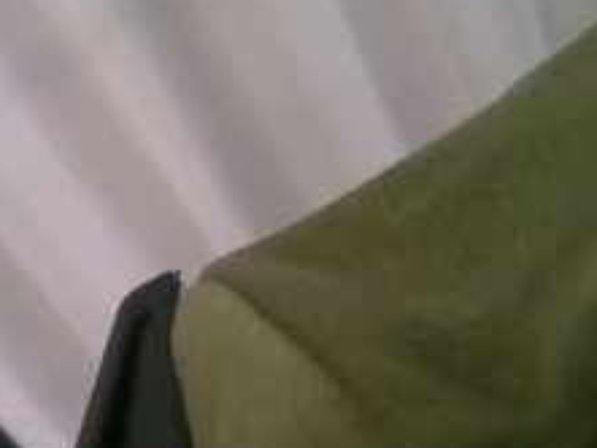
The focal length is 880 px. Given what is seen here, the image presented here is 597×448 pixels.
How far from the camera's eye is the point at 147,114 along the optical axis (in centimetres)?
110.2

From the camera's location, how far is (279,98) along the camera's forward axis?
44.78 inches

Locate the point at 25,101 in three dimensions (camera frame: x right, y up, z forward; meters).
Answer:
(-0.336, 0.153, 1.050)

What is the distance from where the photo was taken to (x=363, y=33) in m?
1.118

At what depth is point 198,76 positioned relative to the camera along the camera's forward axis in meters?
1.092

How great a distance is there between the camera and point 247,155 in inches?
46.00

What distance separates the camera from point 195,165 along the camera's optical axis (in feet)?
3.804

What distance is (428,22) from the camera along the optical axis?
1.132m

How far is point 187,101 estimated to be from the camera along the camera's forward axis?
110.7 centimetres

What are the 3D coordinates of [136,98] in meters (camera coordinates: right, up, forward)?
(-0.204, 0.156, 1.086)

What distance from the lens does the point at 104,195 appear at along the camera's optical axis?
115.1 cm
